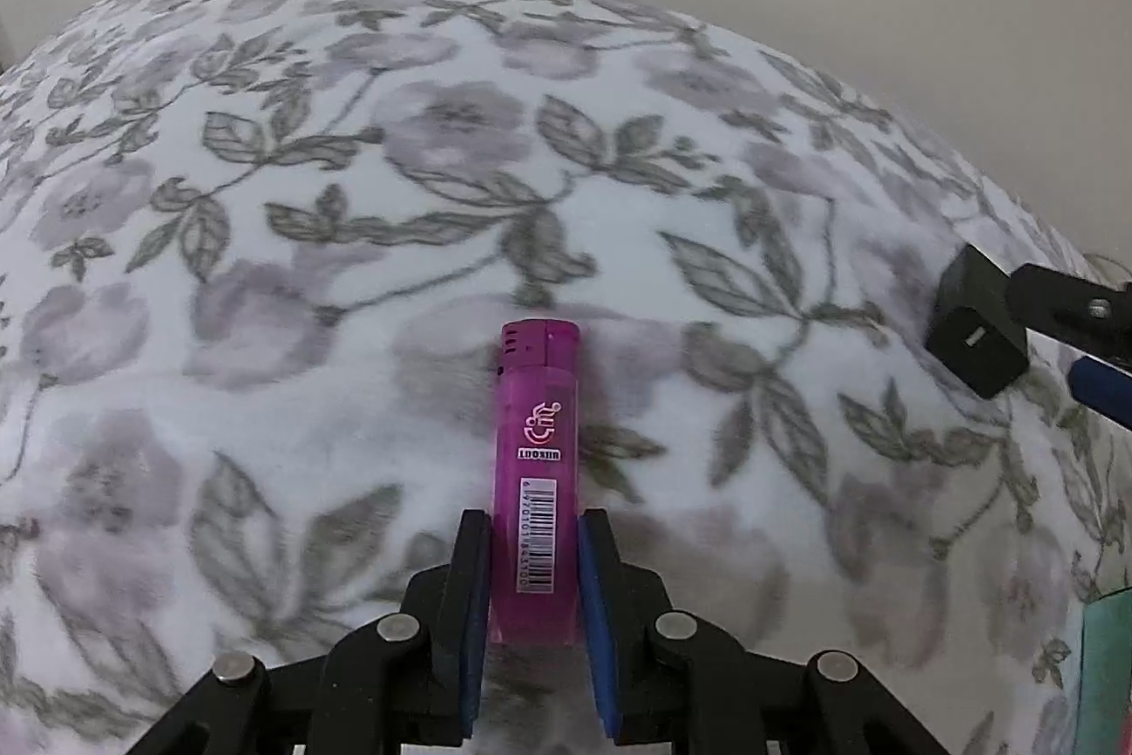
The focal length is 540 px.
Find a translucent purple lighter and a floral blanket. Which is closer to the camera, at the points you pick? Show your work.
Translucent purple lighter: at (538, 470), depth ≈ 12.2 cm
Floral blanket: at (268, 313), depth ≈ 15.4 cm
Compare the depths: 12.2 < 15.4
Closer: translucent purple lighter
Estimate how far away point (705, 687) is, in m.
0.062
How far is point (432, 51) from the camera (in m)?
0.233
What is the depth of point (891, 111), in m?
0.265
